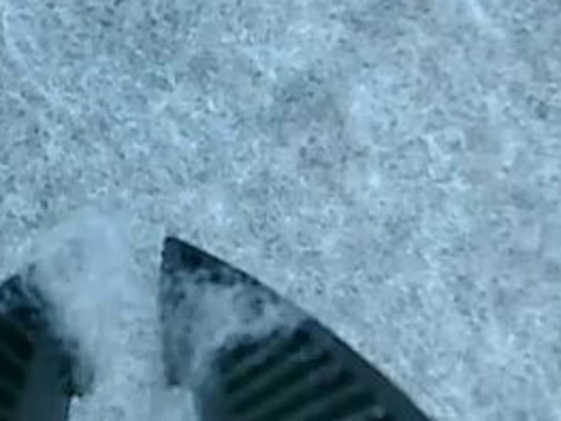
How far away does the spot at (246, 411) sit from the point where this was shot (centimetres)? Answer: 9.7
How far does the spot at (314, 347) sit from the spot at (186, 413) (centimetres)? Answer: 5.6
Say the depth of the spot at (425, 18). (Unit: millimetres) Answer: 143
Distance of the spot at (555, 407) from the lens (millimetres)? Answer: 161
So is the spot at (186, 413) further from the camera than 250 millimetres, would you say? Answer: No
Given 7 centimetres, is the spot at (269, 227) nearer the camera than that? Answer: No
